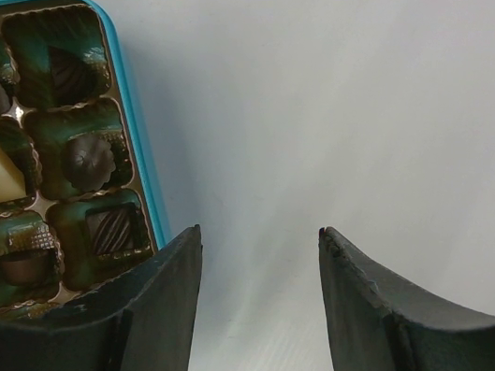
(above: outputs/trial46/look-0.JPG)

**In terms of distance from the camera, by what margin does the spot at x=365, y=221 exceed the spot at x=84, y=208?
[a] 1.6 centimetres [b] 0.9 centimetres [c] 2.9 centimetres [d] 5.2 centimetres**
[d]

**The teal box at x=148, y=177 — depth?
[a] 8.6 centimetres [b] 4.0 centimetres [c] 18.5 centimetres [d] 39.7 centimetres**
[c]

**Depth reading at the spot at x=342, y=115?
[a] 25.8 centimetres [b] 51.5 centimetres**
[a]

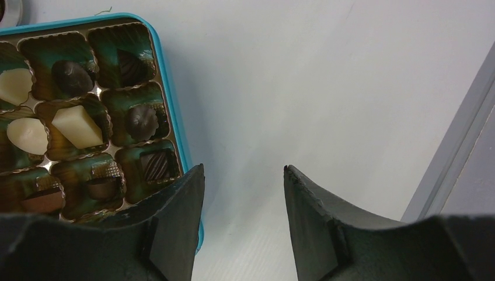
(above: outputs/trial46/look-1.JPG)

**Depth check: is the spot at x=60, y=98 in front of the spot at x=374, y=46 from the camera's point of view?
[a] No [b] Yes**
[b]

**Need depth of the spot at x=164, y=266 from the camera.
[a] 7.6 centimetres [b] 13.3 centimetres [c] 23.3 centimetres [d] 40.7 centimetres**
[a]

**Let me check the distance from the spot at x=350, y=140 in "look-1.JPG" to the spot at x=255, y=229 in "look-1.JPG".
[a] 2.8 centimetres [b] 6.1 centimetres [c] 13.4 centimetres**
[c]

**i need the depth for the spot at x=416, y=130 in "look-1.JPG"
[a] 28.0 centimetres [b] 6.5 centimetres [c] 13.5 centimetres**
[a]

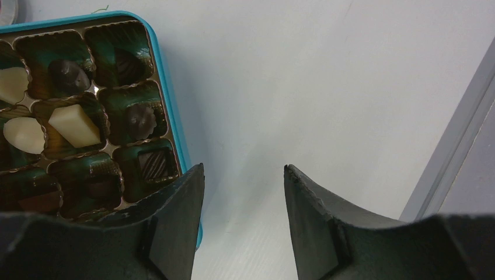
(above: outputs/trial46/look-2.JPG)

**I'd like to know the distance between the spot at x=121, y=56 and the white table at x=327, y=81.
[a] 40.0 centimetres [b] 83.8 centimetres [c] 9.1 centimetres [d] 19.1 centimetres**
[d]

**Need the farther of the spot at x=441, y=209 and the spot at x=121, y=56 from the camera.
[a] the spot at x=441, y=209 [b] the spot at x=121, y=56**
[a]

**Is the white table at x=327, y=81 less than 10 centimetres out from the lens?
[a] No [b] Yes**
[a]

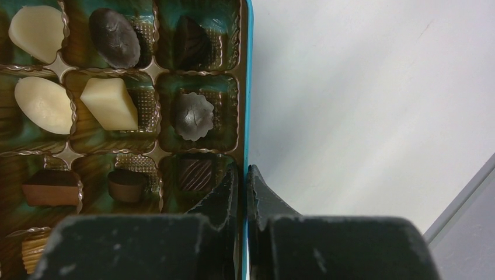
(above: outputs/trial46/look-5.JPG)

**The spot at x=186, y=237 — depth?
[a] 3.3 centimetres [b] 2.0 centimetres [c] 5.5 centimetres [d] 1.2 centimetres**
[a]

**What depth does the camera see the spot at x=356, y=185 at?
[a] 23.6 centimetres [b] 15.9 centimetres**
[a]

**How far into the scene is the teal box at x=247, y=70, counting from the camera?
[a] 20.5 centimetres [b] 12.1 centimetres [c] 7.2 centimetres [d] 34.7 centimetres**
[b]

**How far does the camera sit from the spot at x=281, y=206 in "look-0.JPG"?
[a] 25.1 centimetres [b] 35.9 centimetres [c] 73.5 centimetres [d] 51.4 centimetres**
[a]

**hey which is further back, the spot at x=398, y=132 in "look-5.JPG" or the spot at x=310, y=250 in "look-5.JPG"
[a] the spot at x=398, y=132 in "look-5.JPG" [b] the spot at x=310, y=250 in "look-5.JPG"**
[a]

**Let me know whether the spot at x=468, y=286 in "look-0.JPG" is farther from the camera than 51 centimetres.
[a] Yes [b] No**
[b]

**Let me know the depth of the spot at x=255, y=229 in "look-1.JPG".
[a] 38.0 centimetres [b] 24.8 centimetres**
[b]

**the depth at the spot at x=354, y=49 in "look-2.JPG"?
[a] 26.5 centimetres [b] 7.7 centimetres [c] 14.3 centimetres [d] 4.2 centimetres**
[a]

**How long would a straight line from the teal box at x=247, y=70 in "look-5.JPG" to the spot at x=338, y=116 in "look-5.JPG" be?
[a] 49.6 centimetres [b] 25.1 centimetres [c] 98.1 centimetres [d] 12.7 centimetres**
[d]

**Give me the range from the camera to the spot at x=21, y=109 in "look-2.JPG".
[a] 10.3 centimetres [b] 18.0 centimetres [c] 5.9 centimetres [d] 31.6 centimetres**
[b]

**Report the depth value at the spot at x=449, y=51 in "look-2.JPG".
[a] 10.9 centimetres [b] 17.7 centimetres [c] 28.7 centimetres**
[c]

